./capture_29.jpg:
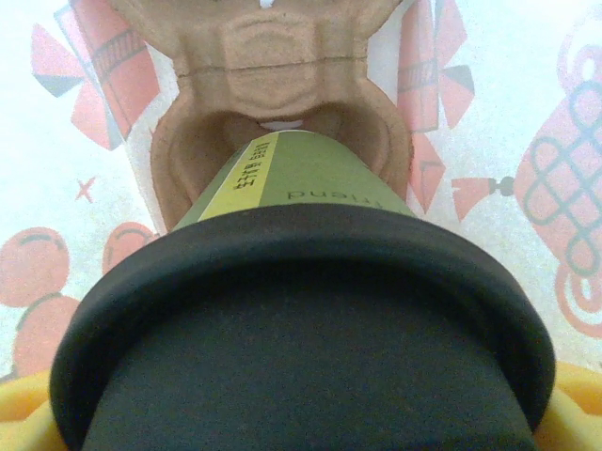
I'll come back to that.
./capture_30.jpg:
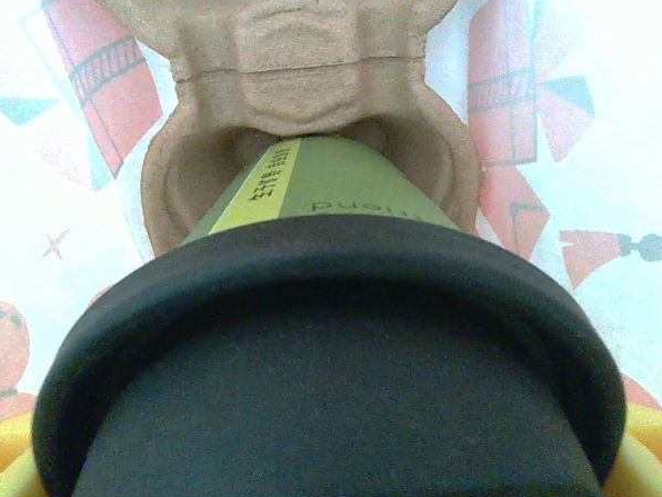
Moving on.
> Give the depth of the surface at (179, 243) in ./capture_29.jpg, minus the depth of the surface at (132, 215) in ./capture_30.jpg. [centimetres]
-12.2
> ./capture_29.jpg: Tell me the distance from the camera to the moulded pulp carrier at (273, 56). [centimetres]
14.7
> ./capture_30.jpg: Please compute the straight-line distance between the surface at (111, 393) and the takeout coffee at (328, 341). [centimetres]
3.5
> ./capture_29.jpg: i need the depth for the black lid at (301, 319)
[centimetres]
5.4
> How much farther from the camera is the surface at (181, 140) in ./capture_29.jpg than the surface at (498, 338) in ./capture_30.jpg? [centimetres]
10.7
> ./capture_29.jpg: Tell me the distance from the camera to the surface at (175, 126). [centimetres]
16.4
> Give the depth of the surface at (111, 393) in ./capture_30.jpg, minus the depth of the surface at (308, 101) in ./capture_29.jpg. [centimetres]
-9.4
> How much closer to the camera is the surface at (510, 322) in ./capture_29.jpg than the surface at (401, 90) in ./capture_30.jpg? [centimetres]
8.0
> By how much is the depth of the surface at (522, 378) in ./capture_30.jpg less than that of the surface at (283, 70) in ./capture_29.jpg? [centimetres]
9.1
